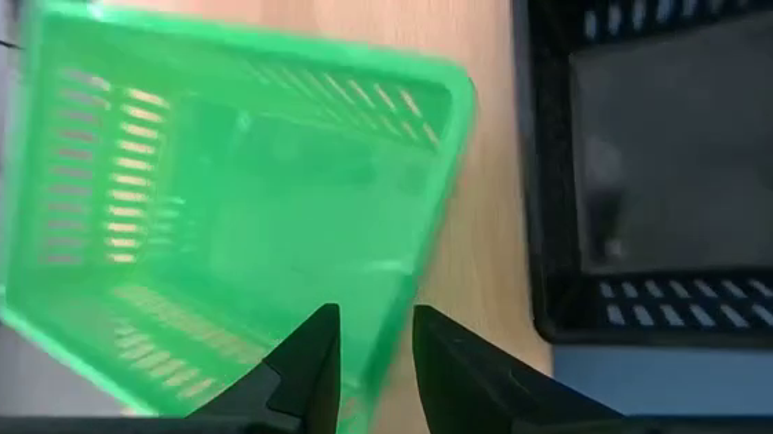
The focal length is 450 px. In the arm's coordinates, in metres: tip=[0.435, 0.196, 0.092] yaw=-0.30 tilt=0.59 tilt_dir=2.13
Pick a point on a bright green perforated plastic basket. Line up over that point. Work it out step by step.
Bright green perforated plastic basket: pixel (226, 228)
Spot straight below the gripper: (438, 308)
Gap right in the picture ≈ -0.098 m
Gap up in the picture ≈ 0.032 m
Picture right, in the arm's axes = (cos(yaw), sin(yaw)) = (cos(-0.30), sin(-0.30)) = (0.955, -0.296)
Picture up, in the arm's axes = (-sin(yaw), cos(yaw)) = (0.296, 0.955)
Move = gap right × picture right + gap up × picture up = -0.098 × (0.955, -0.296) + 0.032 × (0.296, 0.955) = (-0.084, 0.060) m
New position = tip + move = (0.435, 0.196) + (-0.084, 0.060) = (0.351, 0.256) m
Length of the move = √((-0.084)² + 0.060²) = 0.103 m
Lined up already (within 0.02 m)? 0.103 ≥ 0.02, so no
